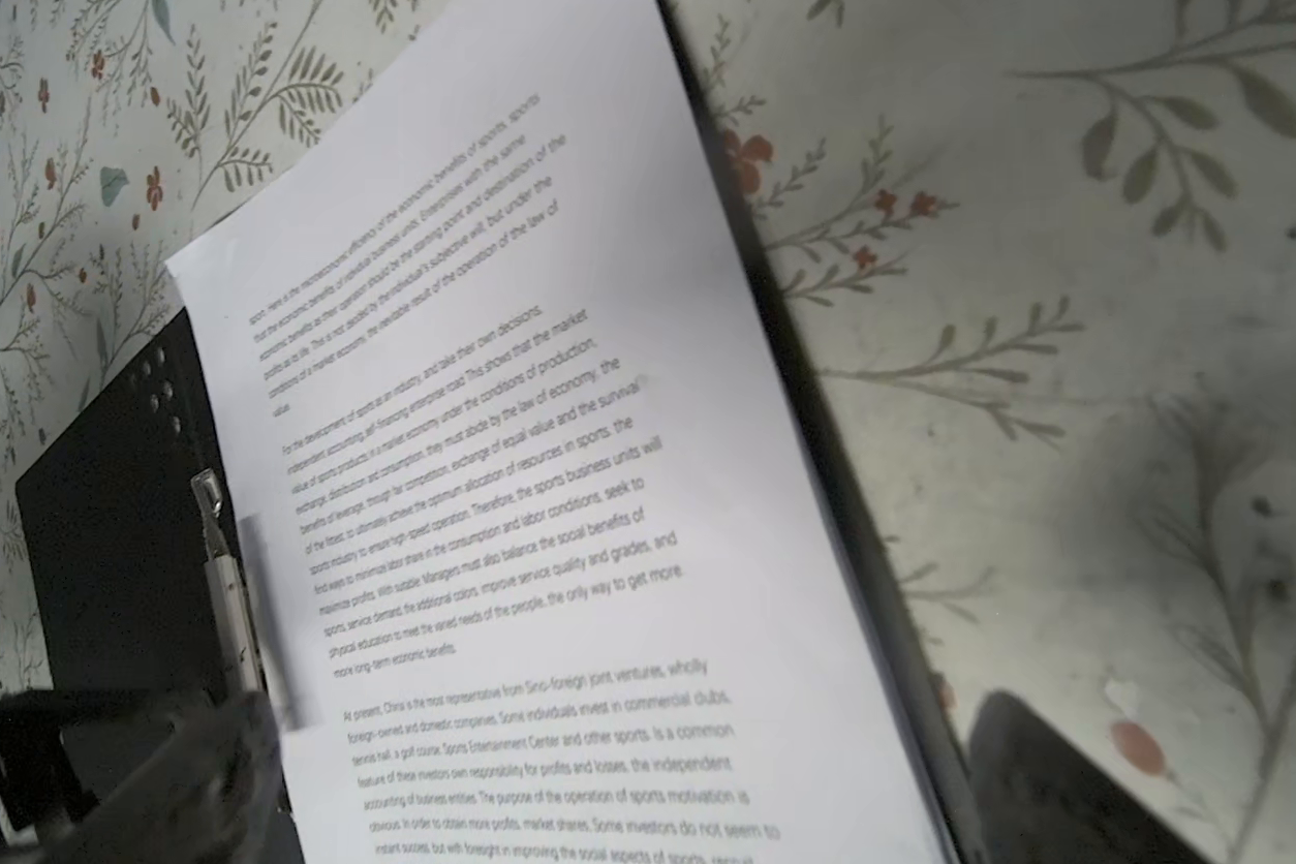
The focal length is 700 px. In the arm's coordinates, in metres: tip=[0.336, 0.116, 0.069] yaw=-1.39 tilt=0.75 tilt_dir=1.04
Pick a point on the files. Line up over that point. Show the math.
Files: at (583, 484)
Spot straight below the gripper: (785, 599)
Error right in the picture ≈ -0.053 m
Error up in the picture ≈ 0.016 m
Picture right, in the arm's axes = (cos(yaw), sin(yaw)) = (cos(-1.39), sin(-1.39)) = (0.180, -0.984)
Picture up, in the arm's axes = (-sin(yaw), cos(yaw)) = (0.984, 0.180)
Move = error right × picture right + error up × picture up = -0.053 × (0.180, -0.984) + 0.016 × (0.984, 0.180) = (0.006, 0.055) m
Target = tip + move = (0.336, 0.116) + (0.006, 0.055) = (0.342, 0.171) m
Length of the move = √(0.006² + 0.055²) = 0.055 m
Lined up before the move (within 0.02 m)? 0.055 ≥ 0.02, so no
